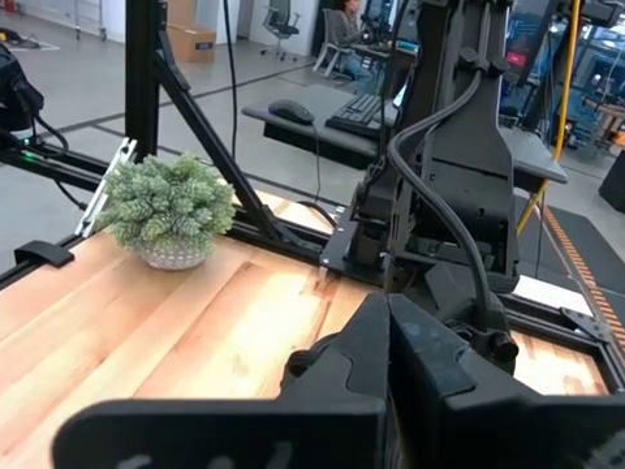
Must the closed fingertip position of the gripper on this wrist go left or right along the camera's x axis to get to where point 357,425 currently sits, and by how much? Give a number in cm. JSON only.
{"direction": "left", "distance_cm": 1.6}

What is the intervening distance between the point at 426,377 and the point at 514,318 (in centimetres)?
60.9

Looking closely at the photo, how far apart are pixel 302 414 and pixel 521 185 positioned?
40.06 inches

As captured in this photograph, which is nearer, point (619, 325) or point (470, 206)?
point (470, 206)

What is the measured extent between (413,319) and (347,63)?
533.2 centimetres

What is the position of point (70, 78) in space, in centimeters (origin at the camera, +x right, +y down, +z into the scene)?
(-199.7, -129.5, 366.5)

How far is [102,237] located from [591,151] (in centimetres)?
551.4

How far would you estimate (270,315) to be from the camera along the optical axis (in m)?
0.525

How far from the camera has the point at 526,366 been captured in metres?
0.531

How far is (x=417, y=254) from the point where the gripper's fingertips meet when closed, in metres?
0.160

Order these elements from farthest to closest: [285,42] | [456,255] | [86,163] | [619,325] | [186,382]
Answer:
1. [285,42]
2. [619,325]
3. [86,163]
4. [186,382]
5. [456,255]

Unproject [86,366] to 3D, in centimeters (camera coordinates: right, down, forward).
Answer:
(-21.2, 12.5, 41.3)

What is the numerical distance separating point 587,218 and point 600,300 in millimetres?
1507

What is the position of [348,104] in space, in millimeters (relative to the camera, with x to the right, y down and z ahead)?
(108, -380, 1231)

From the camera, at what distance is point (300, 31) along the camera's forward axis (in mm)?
5455

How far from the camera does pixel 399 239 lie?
0.865 feet

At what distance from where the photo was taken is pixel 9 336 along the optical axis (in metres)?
0.425

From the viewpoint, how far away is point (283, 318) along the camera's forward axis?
20.66 inches

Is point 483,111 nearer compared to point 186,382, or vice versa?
point 483,111

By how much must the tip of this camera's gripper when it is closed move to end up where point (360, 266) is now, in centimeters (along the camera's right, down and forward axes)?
(5.2, 2.8, 51.5)

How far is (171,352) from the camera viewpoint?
446 mm

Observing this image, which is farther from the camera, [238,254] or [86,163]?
[86,163]

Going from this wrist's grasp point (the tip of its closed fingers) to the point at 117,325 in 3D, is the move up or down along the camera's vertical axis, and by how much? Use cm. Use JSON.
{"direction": "down", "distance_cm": 7.7}

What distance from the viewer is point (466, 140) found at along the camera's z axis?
283 millimetres

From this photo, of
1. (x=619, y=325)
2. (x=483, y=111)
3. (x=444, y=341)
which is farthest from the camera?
(x=619, y=325)

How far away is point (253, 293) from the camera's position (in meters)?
0.553

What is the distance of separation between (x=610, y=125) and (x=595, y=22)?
4.424 meters
